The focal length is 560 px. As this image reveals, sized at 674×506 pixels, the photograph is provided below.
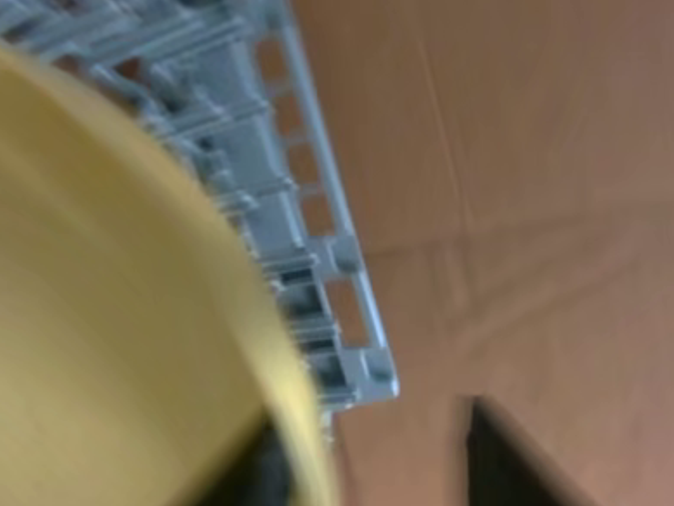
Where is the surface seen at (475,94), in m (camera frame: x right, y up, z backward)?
(0.114, 0.130, -0.452)

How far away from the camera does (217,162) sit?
43.3 cm

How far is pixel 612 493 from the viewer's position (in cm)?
49.4

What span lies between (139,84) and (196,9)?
0.069 meters

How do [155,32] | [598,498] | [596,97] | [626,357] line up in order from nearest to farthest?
[155,32]
[596,97]
[626,357]
[598,498]

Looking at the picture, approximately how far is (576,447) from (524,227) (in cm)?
20.7

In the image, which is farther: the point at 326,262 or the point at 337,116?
the point at 337,116

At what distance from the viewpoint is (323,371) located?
0.470 m

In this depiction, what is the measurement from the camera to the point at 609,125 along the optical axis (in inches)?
16.59

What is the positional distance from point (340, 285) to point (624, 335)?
0.788 ft

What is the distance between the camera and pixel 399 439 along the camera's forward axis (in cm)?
56.0

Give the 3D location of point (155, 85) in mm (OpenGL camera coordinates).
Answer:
(-123, 114, -387)

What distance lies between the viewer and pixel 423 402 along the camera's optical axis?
21.23 inches

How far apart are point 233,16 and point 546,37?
23.8cm

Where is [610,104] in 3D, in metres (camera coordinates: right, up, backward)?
(0.211, 0.114, -0.417)

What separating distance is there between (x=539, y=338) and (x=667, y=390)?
0.362ft

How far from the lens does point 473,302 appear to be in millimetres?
497

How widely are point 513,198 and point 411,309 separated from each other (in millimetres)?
138

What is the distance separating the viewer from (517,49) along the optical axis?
1.416 feet

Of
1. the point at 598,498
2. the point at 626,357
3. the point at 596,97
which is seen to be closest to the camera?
the point at 596,97

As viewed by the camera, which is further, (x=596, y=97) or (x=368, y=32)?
(x=368, y=32)

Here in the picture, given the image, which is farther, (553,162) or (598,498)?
(598,498)

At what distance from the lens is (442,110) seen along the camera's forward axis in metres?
0.464
